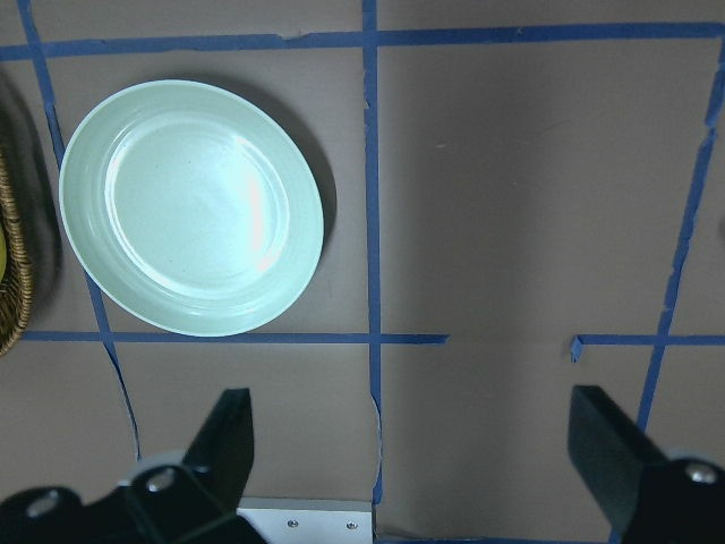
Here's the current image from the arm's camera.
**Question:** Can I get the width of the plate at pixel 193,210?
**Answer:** Approx. 0.194 m

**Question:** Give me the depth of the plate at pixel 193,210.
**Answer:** Approx. 0.409 m

